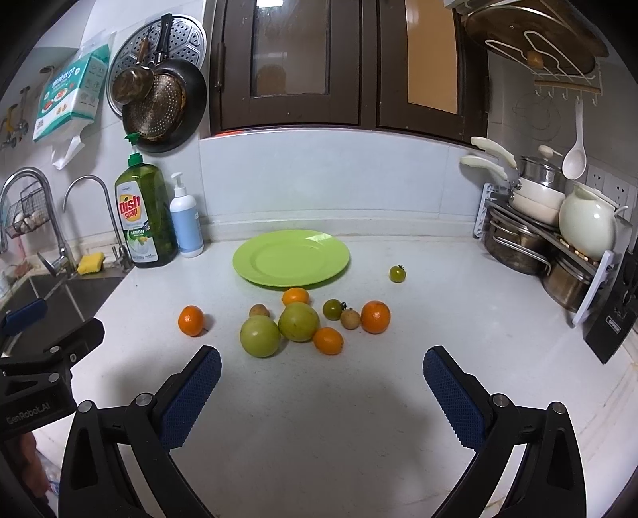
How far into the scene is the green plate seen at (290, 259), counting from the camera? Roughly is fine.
47 centimeters
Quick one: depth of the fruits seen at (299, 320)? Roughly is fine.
28 centimeters
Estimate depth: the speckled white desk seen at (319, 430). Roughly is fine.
20 centimeters
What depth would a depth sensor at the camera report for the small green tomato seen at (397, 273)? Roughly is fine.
40 centimeters
